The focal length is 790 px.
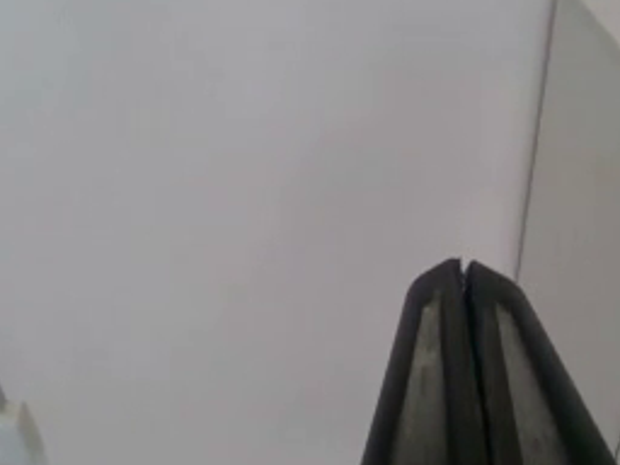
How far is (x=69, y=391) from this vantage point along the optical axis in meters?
0.895

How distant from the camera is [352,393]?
918 millimetres

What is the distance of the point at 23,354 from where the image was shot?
863 mm

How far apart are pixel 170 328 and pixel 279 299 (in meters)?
0.120

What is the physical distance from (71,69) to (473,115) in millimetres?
344

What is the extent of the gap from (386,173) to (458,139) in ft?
0.245

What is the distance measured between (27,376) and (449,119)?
52.7cm

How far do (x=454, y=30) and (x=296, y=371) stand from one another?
16.36 inches

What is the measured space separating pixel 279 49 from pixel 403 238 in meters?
0.224

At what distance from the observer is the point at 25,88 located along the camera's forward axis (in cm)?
70.0

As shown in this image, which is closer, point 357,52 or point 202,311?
point 357,52

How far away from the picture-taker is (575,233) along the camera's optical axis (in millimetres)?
629

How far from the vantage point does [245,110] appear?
0.714 m

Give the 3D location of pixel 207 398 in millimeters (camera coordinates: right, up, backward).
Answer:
(-117, -192, -910)

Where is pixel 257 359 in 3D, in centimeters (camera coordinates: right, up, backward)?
(-5.7, -14.3, -88.1)

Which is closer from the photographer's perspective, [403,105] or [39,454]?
[403,105]

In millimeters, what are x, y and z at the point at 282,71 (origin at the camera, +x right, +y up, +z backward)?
(-21, 134, -696)

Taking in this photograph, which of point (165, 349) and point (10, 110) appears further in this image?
point (165, 349)

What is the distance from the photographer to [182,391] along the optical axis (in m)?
0.903

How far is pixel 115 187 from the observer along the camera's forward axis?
754 millimetres

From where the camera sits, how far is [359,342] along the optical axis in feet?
2.863
